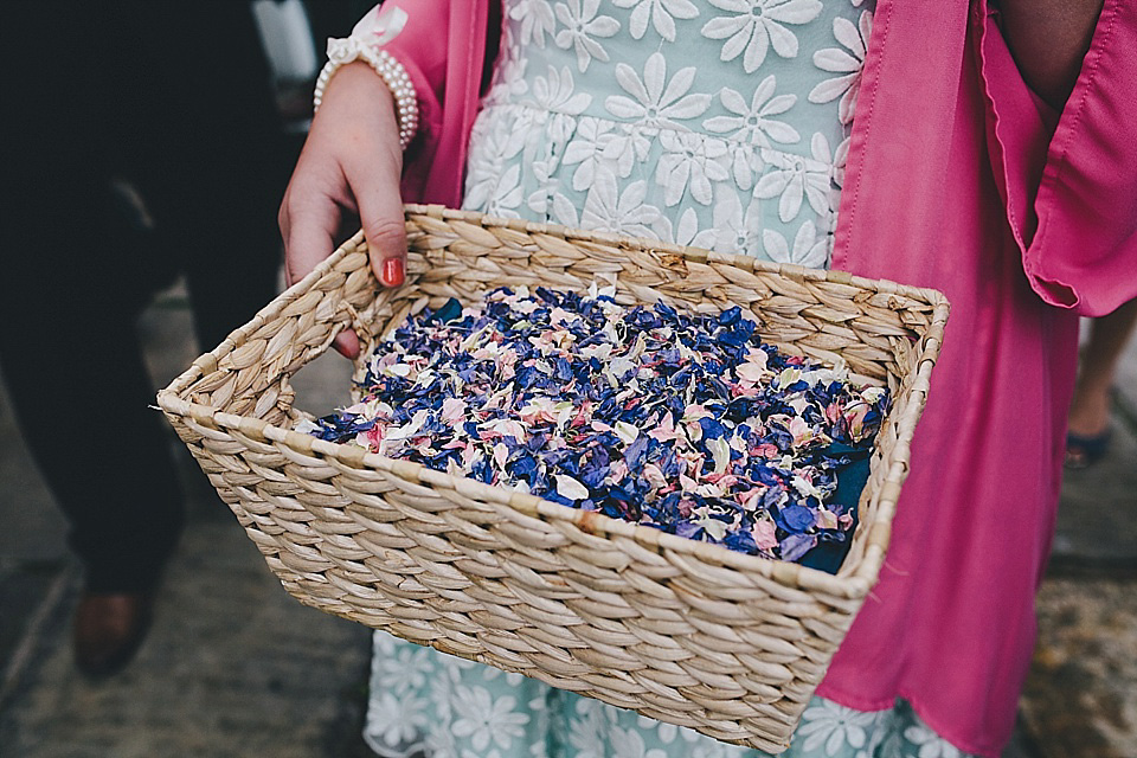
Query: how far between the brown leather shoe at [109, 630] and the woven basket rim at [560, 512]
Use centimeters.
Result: 88.7 cm
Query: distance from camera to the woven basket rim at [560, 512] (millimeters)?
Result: 537 mm
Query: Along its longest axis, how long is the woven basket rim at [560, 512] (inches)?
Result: 14.6 in
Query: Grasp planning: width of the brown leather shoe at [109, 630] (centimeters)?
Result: 10.7 cm
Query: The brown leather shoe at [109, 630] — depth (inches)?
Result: 48.3 in
